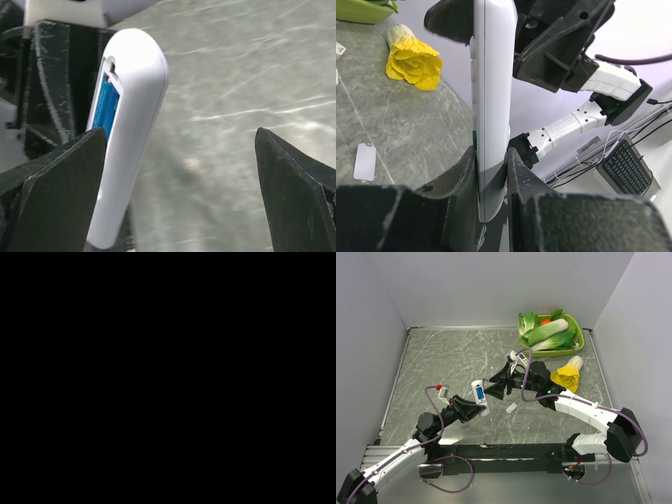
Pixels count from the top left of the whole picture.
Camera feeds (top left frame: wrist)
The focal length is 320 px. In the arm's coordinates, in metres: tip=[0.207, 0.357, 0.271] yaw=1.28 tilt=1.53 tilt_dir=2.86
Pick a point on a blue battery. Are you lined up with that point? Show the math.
Blue battery: pixel (105, 106)
Spot straight below the gripper: (275, 248)
Error right in the picture ~ -0.039 m
Error up in the picture ~ 0.021 m
Picture right, in the arm's axes = (cos(yaw), sin(yaw)) = (cos(1.28), sin(1.28)) = (0.287, 0.958)
Picture up, in the arm's axes = (-sin(yaw), cos(yaw)) = (-0.958, 0.287)
Move = error right * picture right + error up * picture up = -0.039 * (0.287, 0.958) + 0.021 * (-0.958, 0.287) = (-0.031, -0.031) m
Target = tip + move = (0.207, 0.357) + (-0.031, -0.031) = (0.176, 0.326) m
Distance to move = sqrt((-0.031)**2 + (-0.031)**2) = 0.044 m
Lined up (within 0.02 m)? 0.044 >= 0.02, so no
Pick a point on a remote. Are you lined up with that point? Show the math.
Remote: pixel (129, 139)
Spot straight below the gripper: (275, 248)
Error right in the picture ~ -0.027 m
Error up in the picture ~ 0.003 m
Picture right, in the arm's axes = (cos(yaw), sin(yaw)) = (cos(1.28), sin(1.28)) = (0.287, 0.958)
Picture up, in the arm's axes = (-sin(yaw), cos(yaw)) = (-0.958, 0.287)
Move = error right * picture right + error up * picture up = -0.027 * (0.287, 0.958) + 0.003 * (-0.958, 0.287) = (-0.011, -0.025) m
Target = tip + move = (0.207, 0.357) + (-0.011, -0.025) = (0.196, 0.332) m
Distance to move = sqrt((-0.011)**2 + (-0.025)**2) = 0.027 m
Lined up (within 0.02 m)? 0.027 >= 0.02, so no
